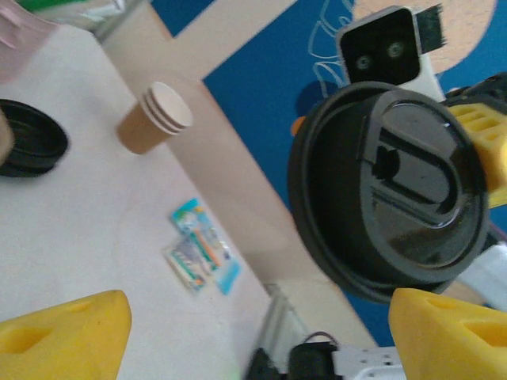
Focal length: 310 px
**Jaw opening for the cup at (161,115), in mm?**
71 mm wide.

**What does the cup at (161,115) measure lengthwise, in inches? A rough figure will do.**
That's around 5 in.

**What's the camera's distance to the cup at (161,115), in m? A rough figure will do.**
About 0.49 m from the camera.

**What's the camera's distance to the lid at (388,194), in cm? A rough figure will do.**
Estimated at 10 cm.

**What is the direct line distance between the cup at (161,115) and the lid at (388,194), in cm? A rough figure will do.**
Looks like 45 cm.

